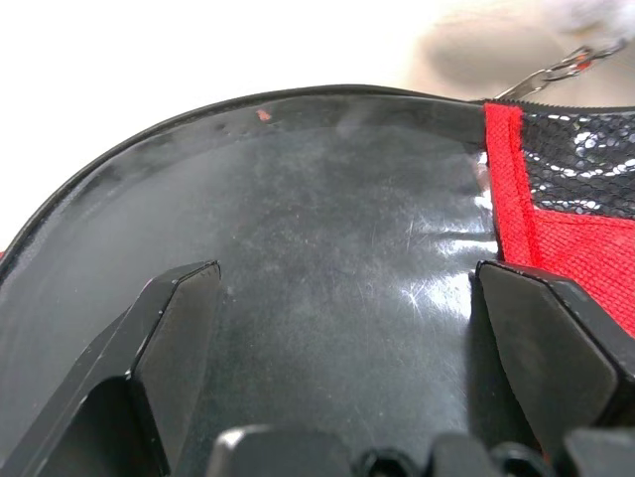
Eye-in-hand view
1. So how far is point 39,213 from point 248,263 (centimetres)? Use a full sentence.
As the crow flies, point 39,213 to point 248,263 is 7.4 cm.
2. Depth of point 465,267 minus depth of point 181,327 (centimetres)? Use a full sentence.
The offset in depth of point 465,267 relative to point 181,327 is 3.3 cm.
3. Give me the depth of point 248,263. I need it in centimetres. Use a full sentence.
Point 248,263 is at a depth of 11.8 cm.
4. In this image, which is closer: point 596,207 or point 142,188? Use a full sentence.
For point 596,207 versus point 142,188, closer to the camera is point 596,207.
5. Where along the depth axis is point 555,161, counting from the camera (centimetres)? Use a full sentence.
Along the camera's viewing axis, point 555,161 is 12.3 cm out.
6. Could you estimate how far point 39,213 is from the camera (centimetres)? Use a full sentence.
By my estimate, point 39,213 is 12.8 cm from the camera.
